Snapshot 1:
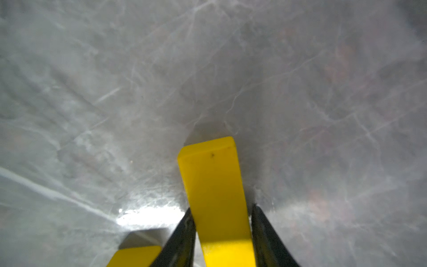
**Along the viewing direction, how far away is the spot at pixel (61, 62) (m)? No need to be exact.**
~0.08 m

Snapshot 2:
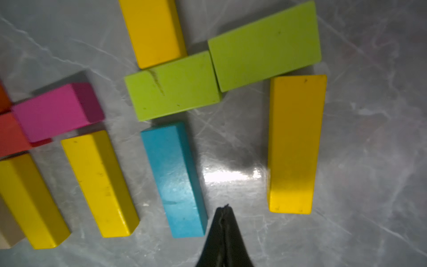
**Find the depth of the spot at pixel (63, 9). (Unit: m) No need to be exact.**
~0.11 m

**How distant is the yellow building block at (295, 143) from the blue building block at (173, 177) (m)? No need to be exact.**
~0.09 m

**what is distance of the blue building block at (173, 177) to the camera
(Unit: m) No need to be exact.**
~0.11 m

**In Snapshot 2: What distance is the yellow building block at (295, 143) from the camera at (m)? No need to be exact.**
~0.10 m

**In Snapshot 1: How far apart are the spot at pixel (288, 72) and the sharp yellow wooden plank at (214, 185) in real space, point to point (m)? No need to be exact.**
~0.07 m

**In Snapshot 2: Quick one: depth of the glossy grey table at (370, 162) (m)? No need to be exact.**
~0.11 m

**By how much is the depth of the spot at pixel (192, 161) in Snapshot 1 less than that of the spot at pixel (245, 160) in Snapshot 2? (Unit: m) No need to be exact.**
0.04 m

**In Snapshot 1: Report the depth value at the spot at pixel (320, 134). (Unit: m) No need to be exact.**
~0.09 m

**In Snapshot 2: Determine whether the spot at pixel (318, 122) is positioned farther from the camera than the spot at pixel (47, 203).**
No

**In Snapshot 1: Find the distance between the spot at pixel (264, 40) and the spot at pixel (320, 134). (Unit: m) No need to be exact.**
~0.06 m

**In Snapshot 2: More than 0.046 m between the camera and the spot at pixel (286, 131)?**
Yes

